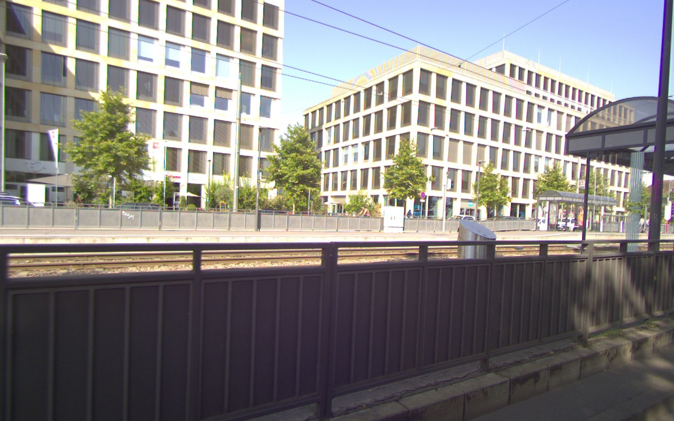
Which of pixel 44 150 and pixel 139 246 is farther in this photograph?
pixel 44 150

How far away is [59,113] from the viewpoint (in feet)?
121

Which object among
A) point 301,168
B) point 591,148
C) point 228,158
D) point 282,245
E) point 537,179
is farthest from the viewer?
point 537,179

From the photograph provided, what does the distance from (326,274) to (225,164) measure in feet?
139

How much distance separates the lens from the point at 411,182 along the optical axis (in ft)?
117

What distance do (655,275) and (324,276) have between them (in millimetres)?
4119

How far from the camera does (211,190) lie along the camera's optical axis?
3940 centimetres

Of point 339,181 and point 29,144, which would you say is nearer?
point 29,144

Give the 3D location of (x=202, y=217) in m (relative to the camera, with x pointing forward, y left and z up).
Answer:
(16.23, 5.85, -0.30)

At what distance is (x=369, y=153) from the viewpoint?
53.3 meters

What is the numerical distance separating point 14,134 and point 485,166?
48.4 meters

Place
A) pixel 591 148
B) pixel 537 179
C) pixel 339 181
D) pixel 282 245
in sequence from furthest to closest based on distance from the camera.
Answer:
pixel 339 181, pixel 537 179, pixel 282 245, pixel 591 148

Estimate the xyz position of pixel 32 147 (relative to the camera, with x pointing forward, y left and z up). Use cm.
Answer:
(3558, 2905, 579)

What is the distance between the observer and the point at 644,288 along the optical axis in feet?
14.3

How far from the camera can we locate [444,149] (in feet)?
162

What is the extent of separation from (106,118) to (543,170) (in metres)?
50.3

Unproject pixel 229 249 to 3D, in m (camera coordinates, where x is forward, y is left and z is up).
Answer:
(11.69, 3.35, -1.18)

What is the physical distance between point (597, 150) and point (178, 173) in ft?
138

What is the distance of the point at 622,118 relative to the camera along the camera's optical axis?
5910mm

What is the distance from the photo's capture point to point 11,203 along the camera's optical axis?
12818 millimetres

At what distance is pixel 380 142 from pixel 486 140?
1531cm

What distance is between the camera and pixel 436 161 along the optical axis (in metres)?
48.7
